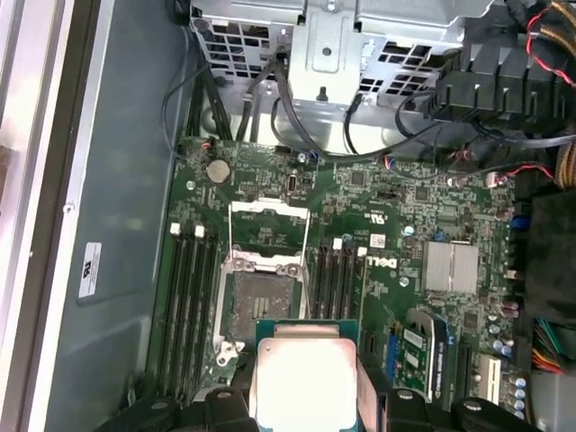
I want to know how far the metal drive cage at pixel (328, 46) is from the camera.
Roughly 24cm
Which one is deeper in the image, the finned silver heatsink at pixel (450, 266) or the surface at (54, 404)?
The finned silver heatsink at pixel (450, 266)
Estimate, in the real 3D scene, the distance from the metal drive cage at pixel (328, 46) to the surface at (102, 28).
Roughly 14cm
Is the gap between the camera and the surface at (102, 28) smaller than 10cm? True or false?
False
